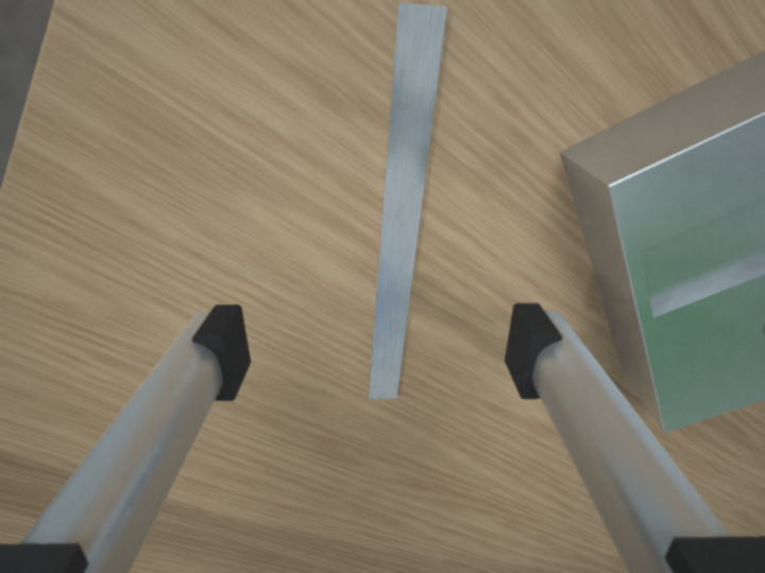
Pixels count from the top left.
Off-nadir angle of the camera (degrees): 34
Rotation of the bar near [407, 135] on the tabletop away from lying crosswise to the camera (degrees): 86
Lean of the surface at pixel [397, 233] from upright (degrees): 90
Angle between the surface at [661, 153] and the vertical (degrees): 1
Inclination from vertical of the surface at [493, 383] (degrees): 90
